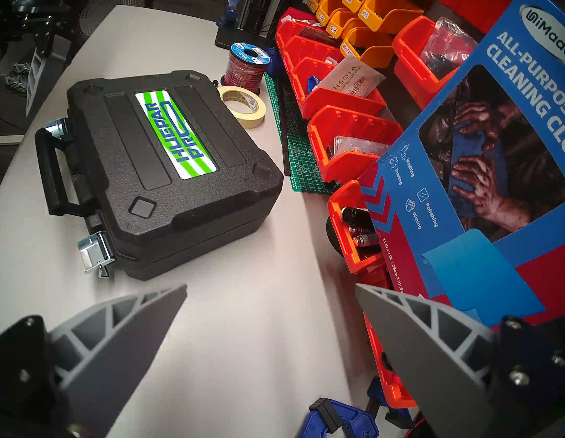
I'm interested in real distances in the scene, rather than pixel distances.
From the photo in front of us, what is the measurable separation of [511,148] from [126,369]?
8.65 inches

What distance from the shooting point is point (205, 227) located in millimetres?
267

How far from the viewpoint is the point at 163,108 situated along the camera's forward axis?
30.9cm

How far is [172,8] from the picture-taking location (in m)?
2.380

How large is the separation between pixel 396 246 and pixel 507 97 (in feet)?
0.478

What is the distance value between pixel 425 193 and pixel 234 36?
779 millimetres

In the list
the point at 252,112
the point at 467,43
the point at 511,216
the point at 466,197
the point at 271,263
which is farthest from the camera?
the point at 252,112

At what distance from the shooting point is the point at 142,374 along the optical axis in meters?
0.075

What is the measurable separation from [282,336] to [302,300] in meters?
0.061

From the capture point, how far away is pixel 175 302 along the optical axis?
0.330 ft

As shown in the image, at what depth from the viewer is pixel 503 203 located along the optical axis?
14.5cm

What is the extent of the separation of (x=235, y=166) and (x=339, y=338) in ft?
0.900

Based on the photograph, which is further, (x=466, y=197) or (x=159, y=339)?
(x=466, y=197)

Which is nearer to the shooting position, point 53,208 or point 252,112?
point 53,208

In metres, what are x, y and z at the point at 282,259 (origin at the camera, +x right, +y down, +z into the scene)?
(0.000, 0.062, 0.388)

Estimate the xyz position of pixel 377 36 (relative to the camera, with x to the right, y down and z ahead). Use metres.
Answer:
(0.199, -0.378, 0.483)

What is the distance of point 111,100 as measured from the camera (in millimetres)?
283

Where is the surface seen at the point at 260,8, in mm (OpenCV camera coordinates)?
(-63, -653, 709)

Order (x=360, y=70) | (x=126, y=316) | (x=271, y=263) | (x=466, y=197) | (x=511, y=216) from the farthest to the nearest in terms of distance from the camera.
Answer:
(x=360, y=70), (x=271, y=263), (x=466, y=197), (x=511, y=216), (x=126, y=316)

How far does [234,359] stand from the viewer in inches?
11.41

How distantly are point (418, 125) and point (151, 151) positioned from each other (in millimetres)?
266

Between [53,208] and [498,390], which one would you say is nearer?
[498,390]

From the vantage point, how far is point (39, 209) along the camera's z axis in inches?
11.16
